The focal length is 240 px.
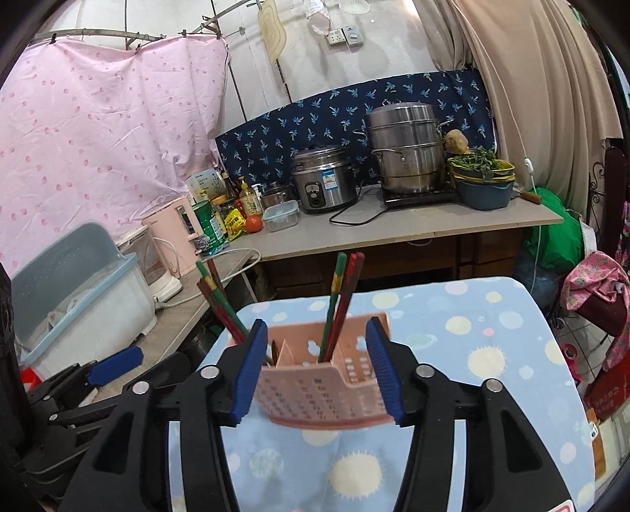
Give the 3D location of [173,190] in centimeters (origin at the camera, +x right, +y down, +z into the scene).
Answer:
(-64.4, -33.1, 92.4)

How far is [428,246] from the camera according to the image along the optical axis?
74.5cm

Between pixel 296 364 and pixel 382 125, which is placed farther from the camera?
pixel 382 125

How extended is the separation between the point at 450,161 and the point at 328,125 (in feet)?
2.00

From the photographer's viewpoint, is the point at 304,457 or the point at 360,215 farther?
the point at 360,215

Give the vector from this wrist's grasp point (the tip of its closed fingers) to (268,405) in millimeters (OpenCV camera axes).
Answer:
(-64, 147, 148)

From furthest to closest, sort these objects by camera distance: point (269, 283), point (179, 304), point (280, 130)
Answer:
point (280, 130) → point (269, 283) → point (179, 304)

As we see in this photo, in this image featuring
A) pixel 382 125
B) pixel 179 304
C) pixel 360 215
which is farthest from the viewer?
pixel 360 215

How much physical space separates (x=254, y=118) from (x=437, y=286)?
3.826 ft

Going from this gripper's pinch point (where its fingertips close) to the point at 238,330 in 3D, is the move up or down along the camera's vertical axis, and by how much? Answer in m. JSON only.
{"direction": "down", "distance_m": 0.044}

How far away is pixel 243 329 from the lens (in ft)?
0.93

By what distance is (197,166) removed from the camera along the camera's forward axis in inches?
43.28

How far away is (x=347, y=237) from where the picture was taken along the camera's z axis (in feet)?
2.39

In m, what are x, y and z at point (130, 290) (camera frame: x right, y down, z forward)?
(-0.419, 0.057, 0.431)

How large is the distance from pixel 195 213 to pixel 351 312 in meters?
0.68

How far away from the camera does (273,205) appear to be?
3.790 ft

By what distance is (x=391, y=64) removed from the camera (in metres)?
0.89

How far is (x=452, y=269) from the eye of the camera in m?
0.80

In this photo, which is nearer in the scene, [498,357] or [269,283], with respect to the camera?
[498,357]

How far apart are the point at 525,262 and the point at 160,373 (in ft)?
3.65

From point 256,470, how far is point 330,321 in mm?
238

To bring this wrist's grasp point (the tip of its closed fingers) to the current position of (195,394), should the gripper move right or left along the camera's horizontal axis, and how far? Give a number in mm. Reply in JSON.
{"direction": "left", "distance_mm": 40}

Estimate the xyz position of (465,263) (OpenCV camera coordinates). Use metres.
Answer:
(0.540, -0.005, 0.771)

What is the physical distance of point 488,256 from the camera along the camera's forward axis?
0.72 m

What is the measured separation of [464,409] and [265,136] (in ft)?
4.34

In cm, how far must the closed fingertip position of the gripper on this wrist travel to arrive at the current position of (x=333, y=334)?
12.0

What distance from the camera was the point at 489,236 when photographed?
2.212 feet
